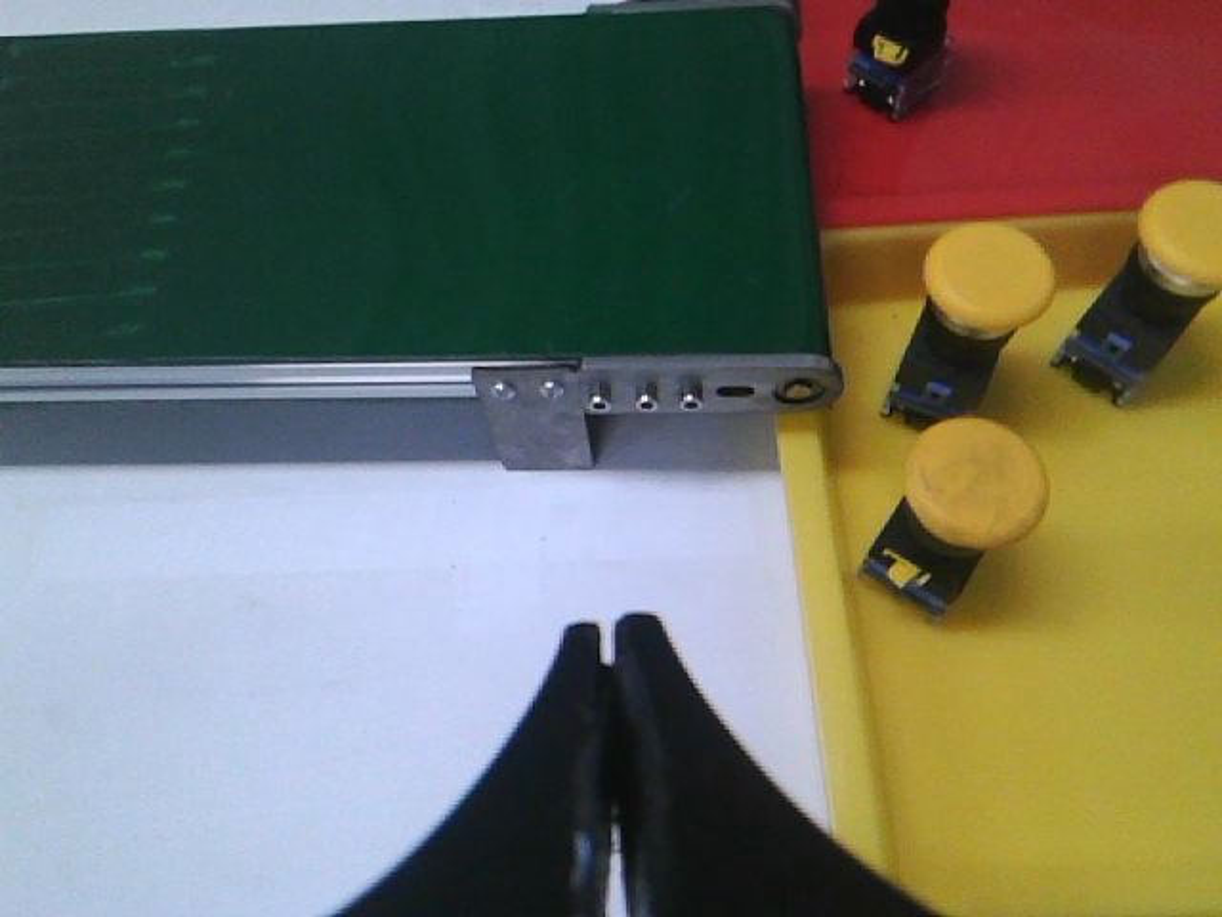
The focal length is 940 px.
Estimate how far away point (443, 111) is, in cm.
33.7
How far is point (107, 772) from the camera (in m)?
0.310
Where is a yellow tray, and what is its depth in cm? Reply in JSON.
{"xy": [1024, 746], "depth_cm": 29.7}
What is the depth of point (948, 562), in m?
0.286
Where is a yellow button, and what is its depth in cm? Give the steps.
Pixel: (974, 478)
Opposite edges: (905, 483), (1047, 483)
Span in the image = 1047 - 905 = 142 px
Real span ~ 3.7 cm
Depth = focal length * real span / span in the image = 940 * 3.7 / 142 = 24.5 cm
